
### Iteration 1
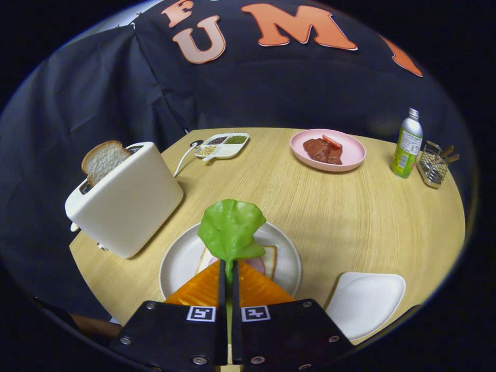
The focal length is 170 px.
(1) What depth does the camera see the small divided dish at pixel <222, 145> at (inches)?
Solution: 20.0 inches
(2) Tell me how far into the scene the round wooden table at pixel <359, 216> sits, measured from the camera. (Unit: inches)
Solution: 9.8 inches
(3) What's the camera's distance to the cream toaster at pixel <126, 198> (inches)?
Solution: 8.7 inches

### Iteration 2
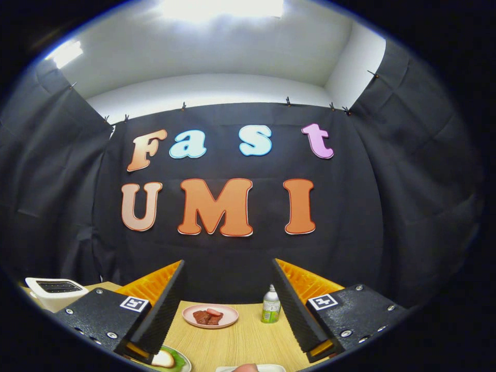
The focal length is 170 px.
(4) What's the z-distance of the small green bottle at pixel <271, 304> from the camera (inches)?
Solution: 14.4 inches
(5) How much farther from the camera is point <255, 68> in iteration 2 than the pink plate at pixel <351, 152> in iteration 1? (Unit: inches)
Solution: 40.8 inches
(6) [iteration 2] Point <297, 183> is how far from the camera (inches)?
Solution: 32.0 inches
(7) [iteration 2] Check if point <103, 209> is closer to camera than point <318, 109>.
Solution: Yes
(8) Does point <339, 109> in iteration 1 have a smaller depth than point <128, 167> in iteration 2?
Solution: Yes
